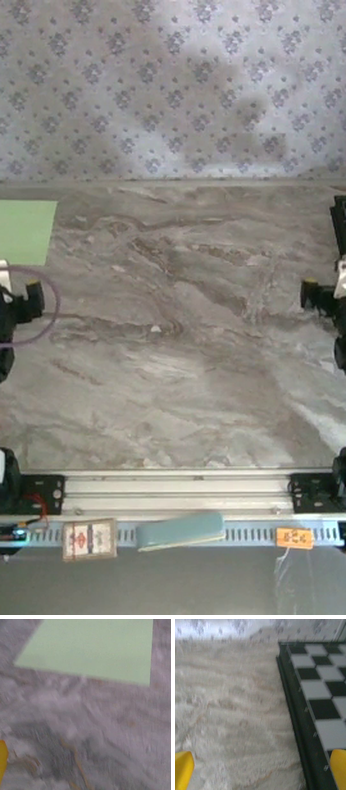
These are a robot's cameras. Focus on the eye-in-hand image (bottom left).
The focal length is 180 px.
Input: What 3D move, in the hand's own frame, puts the fingertips on the sheet at x=91, y=637 in cm?
Output: Left: 0.7 cm, up: 0.9 cm, forward: 22.8 cm.
